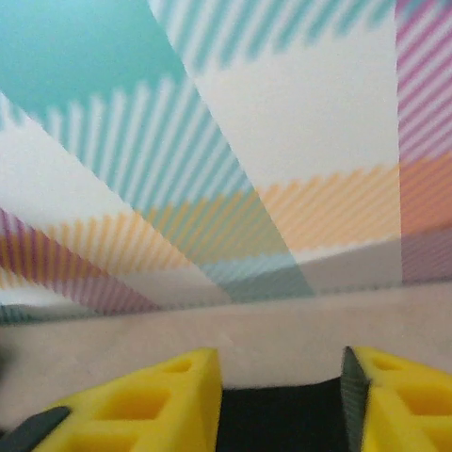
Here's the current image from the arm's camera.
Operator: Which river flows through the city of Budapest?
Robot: The Danube
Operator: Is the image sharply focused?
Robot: No, the image is somewhat blurry, and its edges and fine details appear soft.
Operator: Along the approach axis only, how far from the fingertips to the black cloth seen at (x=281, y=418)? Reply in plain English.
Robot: The remaining forward travel before the fingers are even with the black cloth seen at (x=281, y=418) is 13.4 cm.
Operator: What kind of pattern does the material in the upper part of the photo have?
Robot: It has a plaid-like pattern of coloured bands, many of them made of diagonal stripes, on a white background.
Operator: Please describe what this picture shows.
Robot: The picture shows two yellow gripper fingers at the bottom edge, with a dark area between them, in front of a plain beige strip and a multicoloured patterned surface.
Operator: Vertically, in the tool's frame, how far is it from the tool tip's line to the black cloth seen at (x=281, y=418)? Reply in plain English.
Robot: The TCP, moving up or down in the tool frame to center on the black cloth seen at (x=281, y=418), needs to go 20.2 cm down.
